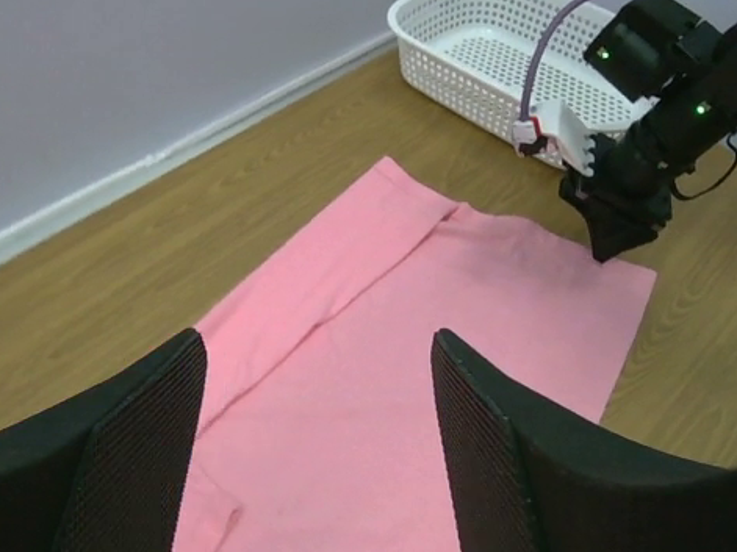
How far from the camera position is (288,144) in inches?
29.46

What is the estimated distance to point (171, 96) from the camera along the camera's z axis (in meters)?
0.704

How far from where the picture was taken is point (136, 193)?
0.685 meters

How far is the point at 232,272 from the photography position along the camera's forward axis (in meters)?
0.619

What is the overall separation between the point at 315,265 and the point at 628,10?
13.95 inches

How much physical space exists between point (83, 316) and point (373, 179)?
344 mm

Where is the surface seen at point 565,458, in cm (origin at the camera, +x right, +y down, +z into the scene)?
(2.3, 2.1, 7.3)

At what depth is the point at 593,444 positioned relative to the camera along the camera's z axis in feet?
0.263

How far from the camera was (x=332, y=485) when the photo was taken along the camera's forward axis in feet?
1.603

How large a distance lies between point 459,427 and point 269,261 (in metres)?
0.526

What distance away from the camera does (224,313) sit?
0.584 meters

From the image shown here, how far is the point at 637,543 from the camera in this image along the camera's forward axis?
5.2 centimetres

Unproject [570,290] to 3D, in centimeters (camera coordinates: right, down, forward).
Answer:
(20.2, 1.4, 62.5)

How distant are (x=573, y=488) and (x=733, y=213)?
76.1 centimetres

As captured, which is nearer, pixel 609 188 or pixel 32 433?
pixel 32 433

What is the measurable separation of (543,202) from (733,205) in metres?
0.218

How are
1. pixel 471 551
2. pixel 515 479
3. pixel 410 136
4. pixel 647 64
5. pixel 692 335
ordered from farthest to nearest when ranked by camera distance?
1. pixel 410 136
2. pixel 692 335
3. pixel 647 64
4. pixel 471 551
5. pixel 515 479

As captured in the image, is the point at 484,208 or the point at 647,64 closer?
the point at 647,64

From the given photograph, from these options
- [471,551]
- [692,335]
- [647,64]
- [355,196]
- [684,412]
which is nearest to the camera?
[471,551]

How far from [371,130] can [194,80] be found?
223mm

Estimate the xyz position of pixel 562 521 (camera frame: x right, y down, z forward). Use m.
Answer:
(0.019, 0.025, 0.062)

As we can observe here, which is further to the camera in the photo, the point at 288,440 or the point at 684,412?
the point at 684,412

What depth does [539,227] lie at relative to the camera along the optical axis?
67.4 centimetres
